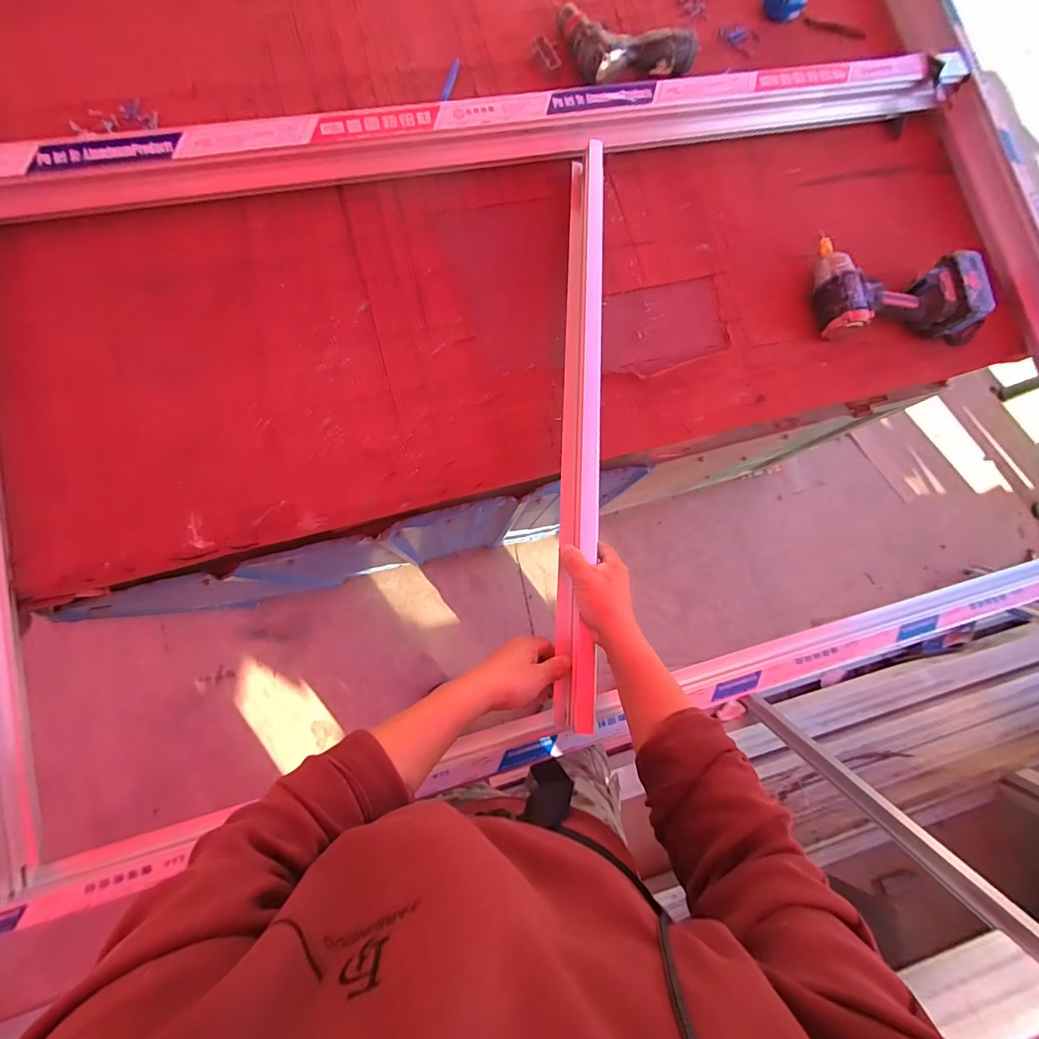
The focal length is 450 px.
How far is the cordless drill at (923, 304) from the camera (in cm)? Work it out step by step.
Edge pixels: (811, 287), (996, 304)
Actual span: about 30.0 cm
Apparent span = sqrt((996 - 811)^2 + (304 - 287)^2) = 186 px
Distance = focal length * actual span / apparent span = 450 * 30.0 / 186 = 72.6 cm
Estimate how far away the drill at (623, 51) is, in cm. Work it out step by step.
Edge pixels: (557, 26), (697, 55)
Actual span: about 23.7 cm
Apparent span = sqrt((697 - 557)^2 + (55 - 26)^2) = 143 px
Distance = focal length * actual span / apparent span = 450 * 23.7 / 143 = 74.6 cm
